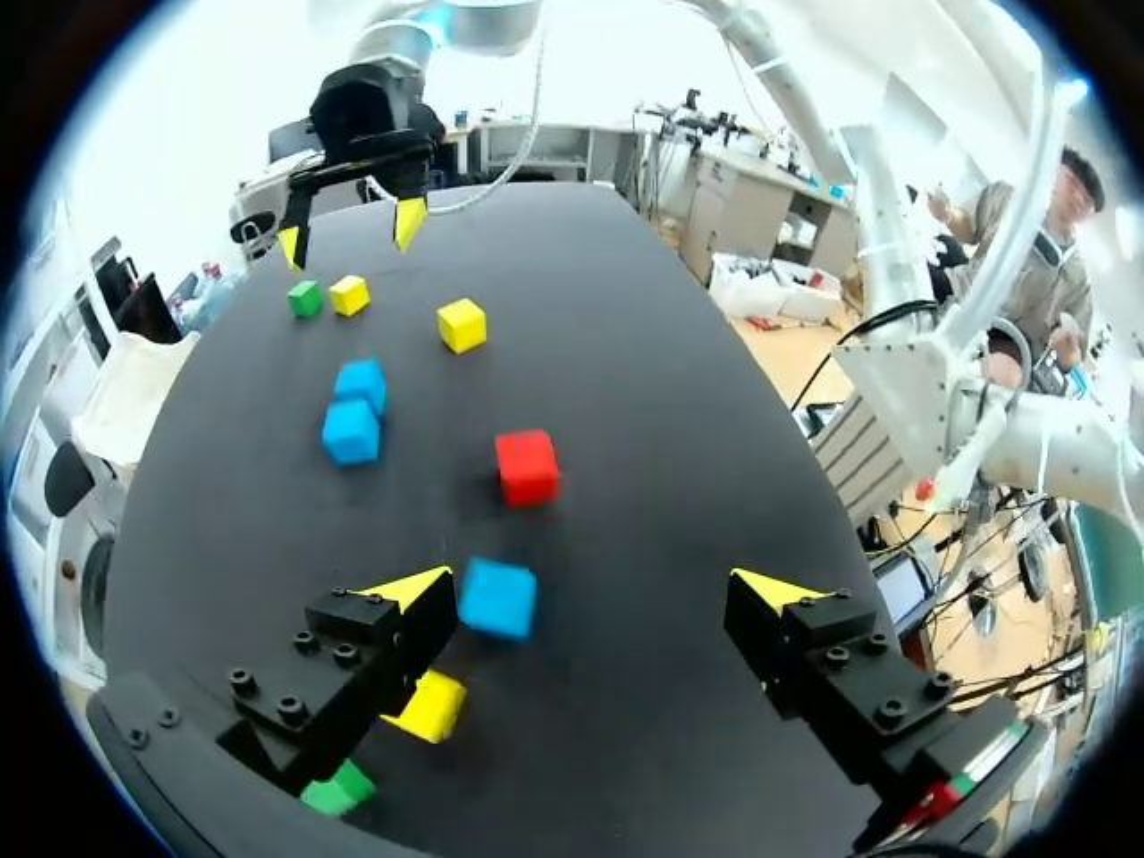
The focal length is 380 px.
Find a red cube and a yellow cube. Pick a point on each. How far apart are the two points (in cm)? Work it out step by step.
Red cube: pixel (526, 456), depth ≈ 20.9 cm
Yellow cube: pixel (462, 326), depth ≈ 28.1 cm
Difference in the image plane ≈ 12.0 cm
Depth difference = 28.1 - 20.9 = 7.2 cm
Total distance = √(difference in the image plane² + depth difference²) = √(12.0² + 7.2²) = 14.0 cm
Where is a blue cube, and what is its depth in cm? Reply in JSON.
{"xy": [497, 597], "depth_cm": 16.0}
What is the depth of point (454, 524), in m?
0.210
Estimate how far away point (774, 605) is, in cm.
7.8
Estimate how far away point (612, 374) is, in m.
0.303
